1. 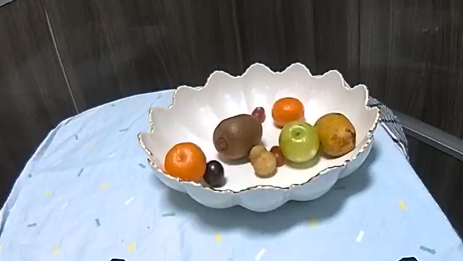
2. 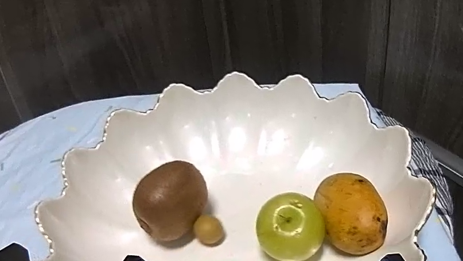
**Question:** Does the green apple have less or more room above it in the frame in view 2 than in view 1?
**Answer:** more

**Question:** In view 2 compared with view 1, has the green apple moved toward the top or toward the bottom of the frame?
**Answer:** toward the bottom

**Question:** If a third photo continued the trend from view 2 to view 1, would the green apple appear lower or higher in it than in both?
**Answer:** higher

